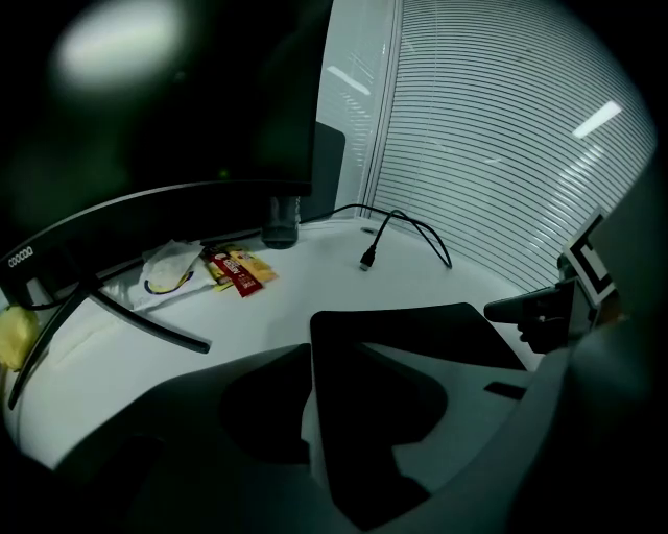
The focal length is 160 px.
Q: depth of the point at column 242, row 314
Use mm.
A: Approximately 125 mm.
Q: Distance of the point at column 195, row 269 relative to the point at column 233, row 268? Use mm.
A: About 42 mm apart.
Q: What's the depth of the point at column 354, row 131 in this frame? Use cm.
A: Estimated at 37.7 cm.
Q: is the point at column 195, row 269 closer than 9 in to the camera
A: Yes.
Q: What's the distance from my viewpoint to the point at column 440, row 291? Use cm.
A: About 22.2 cm from the camera.
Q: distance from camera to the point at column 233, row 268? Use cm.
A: Its depth is about 16.8 cm.
